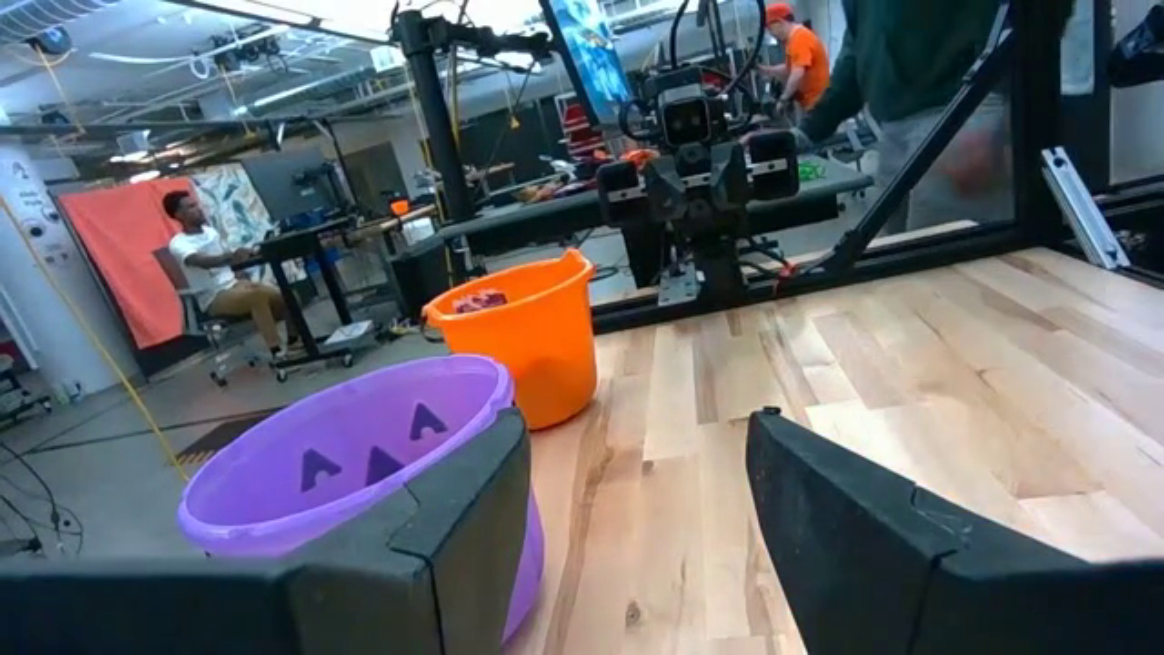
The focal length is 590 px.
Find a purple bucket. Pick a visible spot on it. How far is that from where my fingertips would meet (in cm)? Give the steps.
Where the fingertips would meet: at (641, 436), depth: about 11.0 cm
Purple bucket: at (337, 452), depth: about 39.0 cm
Ahead = object depth - fingertip depth = 39.0 - 11.0 = 28.0 cm
Right of the fingertips: about -17.6 cm
Down from the fingertips: about 6.0 cm
Distance = sqrt(ahead^2 + right^2 + down^2) = sqrt(28.0^2 + (-17.6)^2 + 6.0^2) = 33.6 cm
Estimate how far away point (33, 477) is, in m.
3.38
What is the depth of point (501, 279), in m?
0.64
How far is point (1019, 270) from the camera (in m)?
0.62
